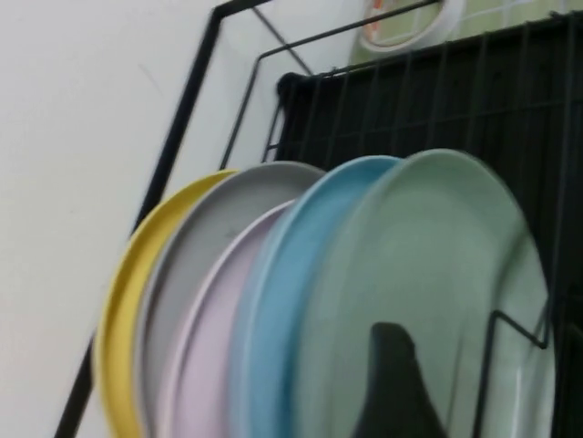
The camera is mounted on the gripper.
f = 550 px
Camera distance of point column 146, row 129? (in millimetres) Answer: The depth is 337 millimetres.
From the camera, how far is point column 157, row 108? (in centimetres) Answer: Close to 34.3 centimetres.
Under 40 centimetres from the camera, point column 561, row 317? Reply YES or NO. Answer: YES
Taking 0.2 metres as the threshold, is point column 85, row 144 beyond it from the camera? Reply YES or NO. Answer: YES
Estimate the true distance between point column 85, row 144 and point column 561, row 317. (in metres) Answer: Somewhere around 0.286 metres.
